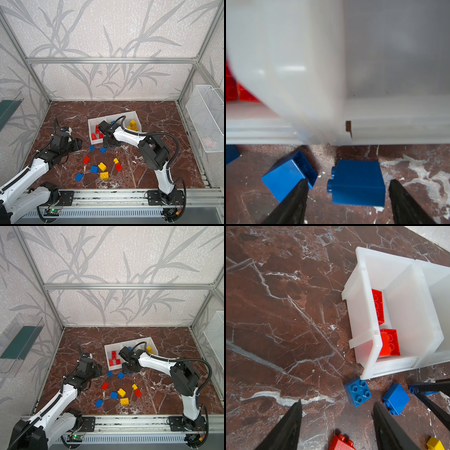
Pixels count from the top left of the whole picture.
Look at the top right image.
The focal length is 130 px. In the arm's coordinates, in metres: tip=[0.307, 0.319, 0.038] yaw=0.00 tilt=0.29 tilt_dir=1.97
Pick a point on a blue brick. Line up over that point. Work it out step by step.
Blue brick: at (358, 186)
Going straight down, the gripper lands at: (345, 184)
Offset right in the image ≈ 0.009 m
Offset up in the image ≈ 0.002 m
Image right, in the arm's axes = (cos(yaw), sin(yaw)) = (cos(0.00), sin(0.00)) = (1.000, 0.000)
Image up, in the arm's axes = (-sin(yaw), cos(yaw)) = (0.000, 1.000)
Move = offset right · image right + offset up · image up = 0.009 · (1.000, 0.000) + 0.002 · (0.000, 1.000) = (0.009, 0.002) m
Goal = tip + move = (0.307, 0.319) + (0.009, 0.002) = (0.316, 0.321) m
Distance to move = √(0.009² + 0.002²) = 0.009 m
Lined up before moving (within 0.02 m)? 0.009 < 0.02, so yes
